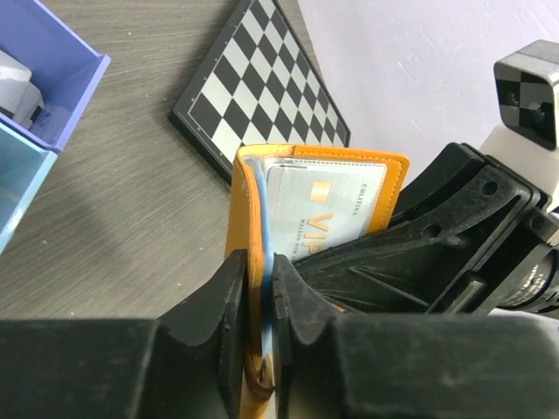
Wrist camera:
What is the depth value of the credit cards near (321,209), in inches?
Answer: 7.5
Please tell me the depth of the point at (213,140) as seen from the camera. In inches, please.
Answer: 15.0
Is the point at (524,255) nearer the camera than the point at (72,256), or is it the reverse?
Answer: point at (524,255)
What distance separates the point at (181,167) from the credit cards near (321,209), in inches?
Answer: 8.4
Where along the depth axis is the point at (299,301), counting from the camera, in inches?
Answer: 3.6
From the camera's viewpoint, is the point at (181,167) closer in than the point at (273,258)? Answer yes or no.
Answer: no
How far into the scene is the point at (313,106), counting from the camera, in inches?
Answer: 23.3
